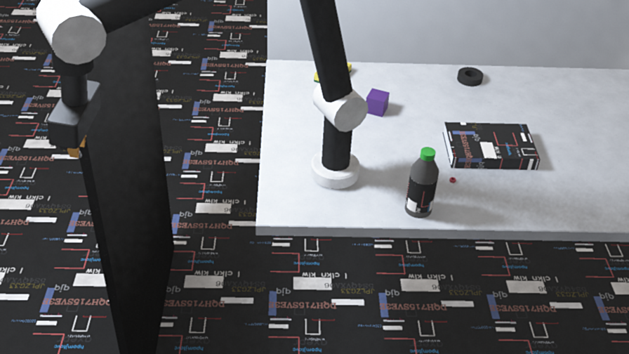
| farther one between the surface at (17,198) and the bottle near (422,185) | The surface at (17,198) |
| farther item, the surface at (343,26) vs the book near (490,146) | The surface at (343,26) |
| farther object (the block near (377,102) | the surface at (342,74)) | The block near (377,102) |
